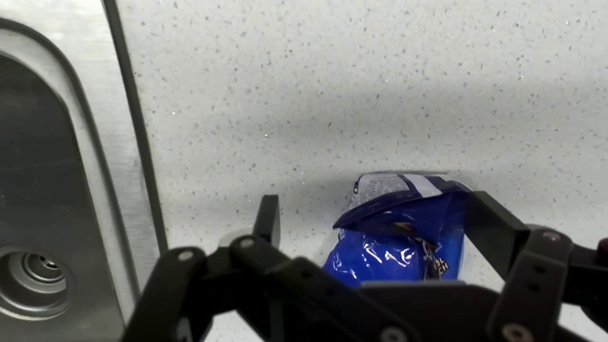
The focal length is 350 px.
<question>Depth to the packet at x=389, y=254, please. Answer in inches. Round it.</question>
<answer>10 inches.</answer>
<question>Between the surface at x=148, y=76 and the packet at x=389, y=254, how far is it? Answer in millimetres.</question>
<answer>205 millimetres.</answer>
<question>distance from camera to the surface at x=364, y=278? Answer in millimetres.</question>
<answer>252 millimetres.</answer>
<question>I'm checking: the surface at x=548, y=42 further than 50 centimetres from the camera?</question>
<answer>No.</answer>
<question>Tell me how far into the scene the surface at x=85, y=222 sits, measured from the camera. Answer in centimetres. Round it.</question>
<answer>41 centimetres.</answer>
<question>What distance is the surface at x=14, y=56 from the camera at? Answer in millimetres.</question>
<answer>223 millimetres.</answer>
